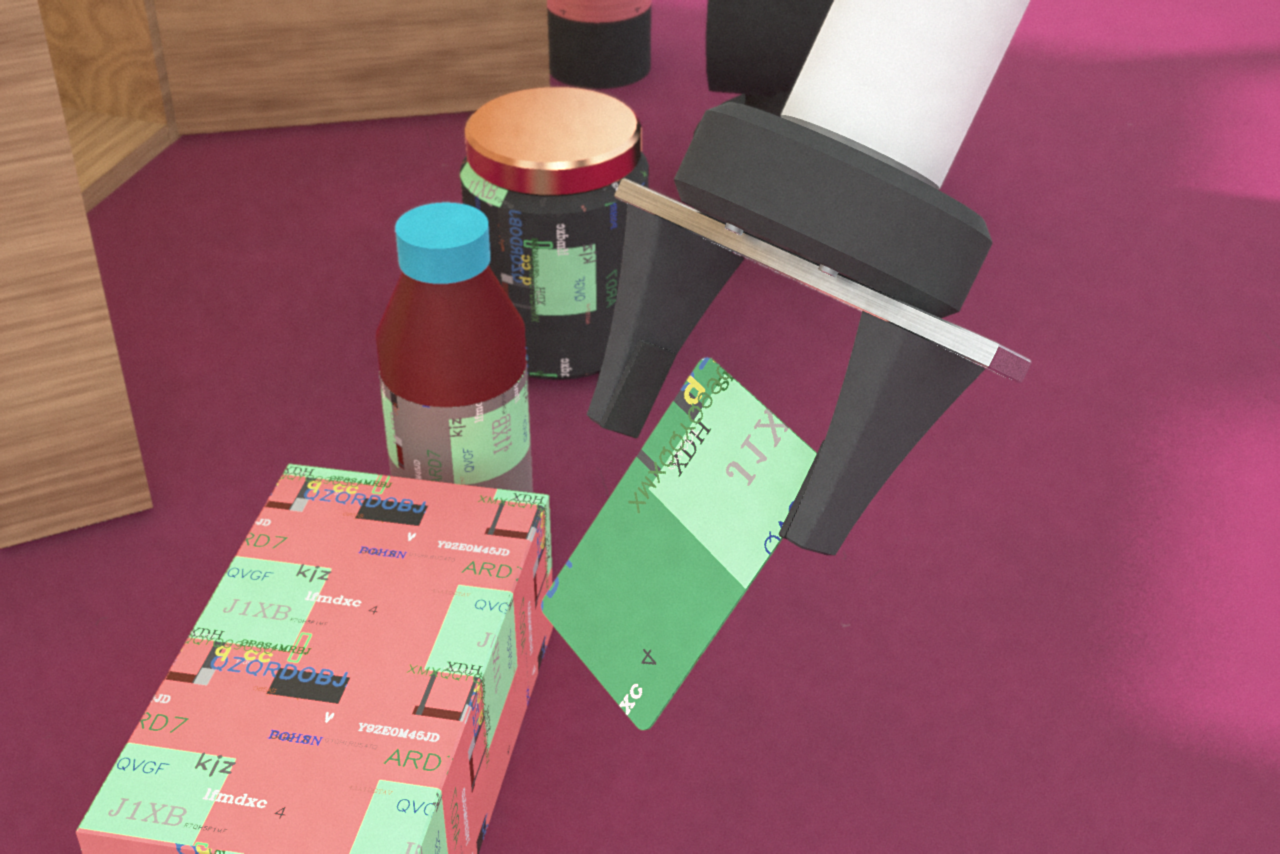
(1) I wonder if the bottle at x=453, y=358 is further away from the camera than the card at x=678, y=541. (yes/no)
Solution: Yes
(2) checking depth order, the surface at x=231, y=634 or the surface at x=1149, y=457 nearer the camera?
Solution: The surface at x=231, y=634
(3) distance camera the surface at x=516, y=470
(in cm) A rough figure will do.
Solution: 58 cm
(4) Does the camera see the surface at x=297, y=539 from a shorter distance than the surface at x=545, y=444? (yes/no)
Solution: Yes
